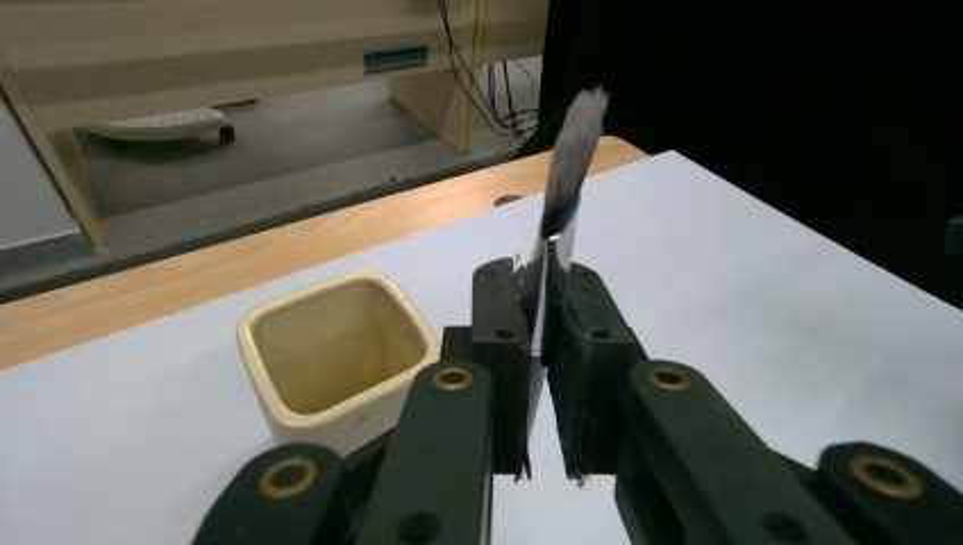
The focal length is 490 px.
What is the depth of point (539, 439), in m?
0.323
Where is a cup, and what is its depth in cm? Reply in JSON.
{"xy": [337, 350], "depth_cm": 28.9}
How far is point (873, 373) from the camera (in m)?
0.391
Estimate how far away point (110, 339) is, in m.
0.348
